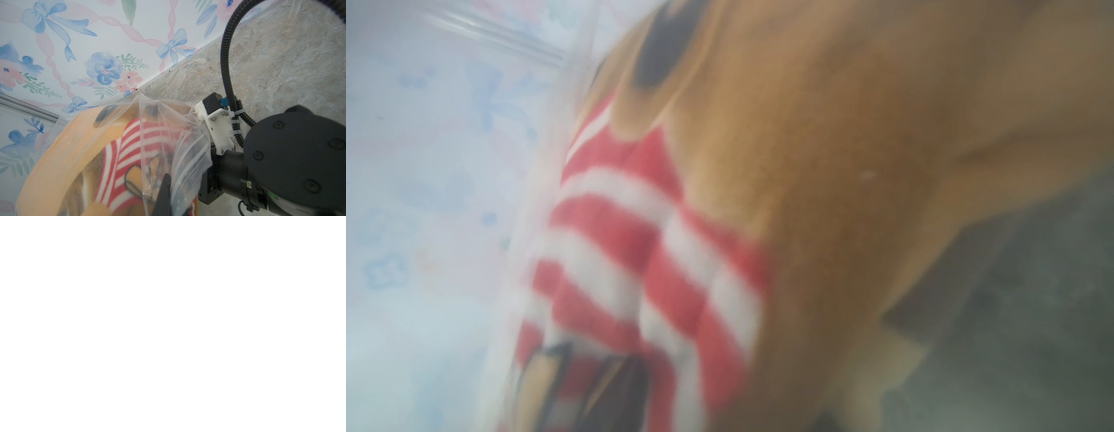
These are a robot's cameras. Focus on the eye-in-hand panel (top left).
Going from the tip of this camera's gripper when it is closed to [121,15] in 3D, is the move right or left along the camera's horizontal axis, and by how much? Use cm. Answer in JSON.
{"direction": "left", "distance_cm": 16.3}

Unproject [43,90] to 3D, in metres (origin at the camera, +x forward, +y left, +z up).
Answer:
(0.529, 0.555, 0.080)

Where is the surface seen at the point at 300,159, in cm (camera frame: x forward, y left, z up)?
(8.0, -8.7, -3.1)

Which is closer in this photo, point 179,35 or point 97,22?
point 97,22

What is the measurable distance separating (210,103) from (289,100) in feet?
0.866

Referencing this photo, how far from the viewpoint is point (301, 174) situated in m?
0.077

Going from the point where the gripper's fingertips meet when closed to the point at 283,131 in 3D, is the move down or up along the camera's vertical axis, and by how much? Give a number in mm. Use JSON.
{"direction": "up", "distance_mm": 35}

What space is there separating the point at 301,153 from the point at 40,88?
0.788 meters

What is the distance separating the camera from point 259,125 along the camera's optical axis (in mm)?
103

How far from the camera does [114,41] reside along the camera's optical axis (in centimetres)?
45.5

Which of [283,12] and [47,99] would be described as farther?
[47,99]

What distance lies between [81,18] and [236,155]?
21.45 inches

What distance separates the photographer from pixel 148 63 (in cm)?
54.9

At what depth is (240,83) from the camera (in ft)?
1.255

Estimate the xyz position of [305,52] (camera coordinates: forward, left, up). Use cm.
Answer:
(34.0, -38.2, 15.3)

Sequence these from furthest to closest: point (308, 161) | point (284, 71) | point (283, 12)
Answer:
point (283, 12), point (284, 71), point (308, 161)

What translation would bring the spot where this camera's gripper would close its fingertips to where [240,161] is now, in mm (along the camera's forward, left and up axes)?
(59, -89, -12)

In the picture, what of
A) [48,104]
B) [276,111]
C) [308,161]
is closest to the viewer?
[308,161]

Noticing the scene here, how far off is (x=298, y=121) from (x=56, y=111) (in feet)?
2.870

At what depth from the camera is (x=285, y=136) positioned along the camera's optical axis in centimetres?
9.0

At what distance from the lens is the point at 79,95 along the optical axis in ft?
1.939

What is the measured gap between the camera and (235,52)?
0.443 m

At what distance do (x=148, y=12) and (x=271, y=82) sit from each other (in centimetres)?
44.2

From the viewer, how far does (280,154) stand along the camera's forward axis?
0.087 meters

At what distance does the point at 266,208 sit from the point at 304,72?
0.371 metres

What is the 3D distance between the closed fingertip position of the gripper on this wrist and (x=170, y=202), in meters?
0.029

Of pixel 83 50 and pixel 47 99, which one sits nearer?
pixel 83 50
